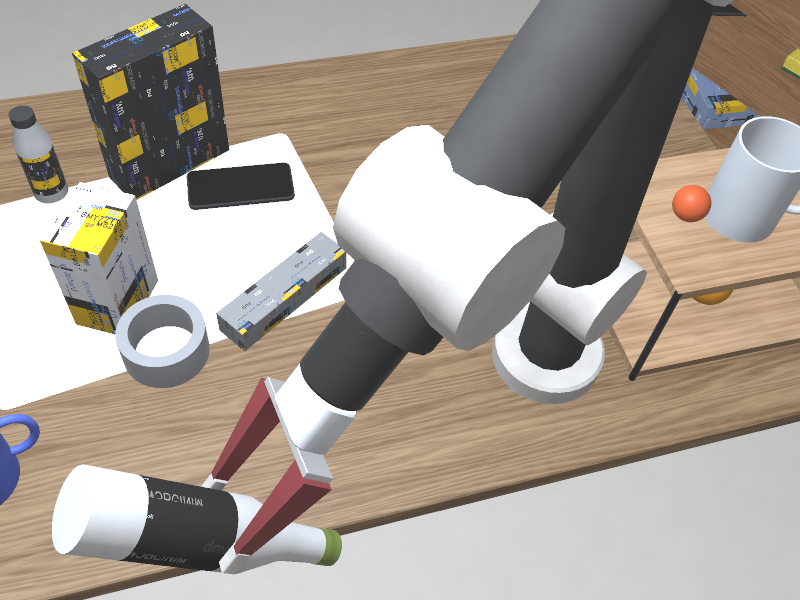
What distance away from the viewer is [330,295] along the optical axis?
1112 mm

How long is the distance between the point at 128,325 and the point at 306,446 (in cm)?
49.5

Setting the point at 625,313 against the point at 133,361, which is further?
the point at 625,313

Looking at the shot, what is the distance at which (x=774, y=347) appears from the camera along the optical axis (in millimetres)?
1106

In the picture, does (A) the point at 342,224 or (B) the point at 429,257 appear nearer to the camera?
(B) the point at 429,257

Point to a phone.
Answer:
[240, 186]

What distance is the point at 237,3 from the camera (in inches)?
105.79

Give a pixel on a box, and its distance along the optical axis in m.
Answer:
(100, 255), 0.928 m

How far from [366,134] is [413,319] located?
2.625 ft

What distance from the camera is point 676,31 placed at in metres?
0.603

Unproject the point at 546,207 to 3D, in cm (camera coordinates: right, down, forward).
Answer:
(21.2, -13.4, 123.0)

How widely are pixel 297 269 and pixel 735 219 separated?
1.730 ft

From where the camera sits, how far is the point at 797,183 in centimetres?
90.2

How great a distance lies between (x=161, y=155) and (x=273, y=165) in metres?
0.159

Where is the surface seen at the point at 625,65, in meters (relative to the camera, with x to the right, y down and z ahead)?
(0.141, -0.147, 0.531)

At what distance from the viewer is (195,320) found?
1018 mm

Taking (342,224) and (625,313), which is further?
(625,313)

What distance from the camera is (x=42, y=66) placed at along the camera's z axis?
2.453m

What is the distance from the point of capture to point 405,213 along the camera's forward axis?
52.0 centimetres
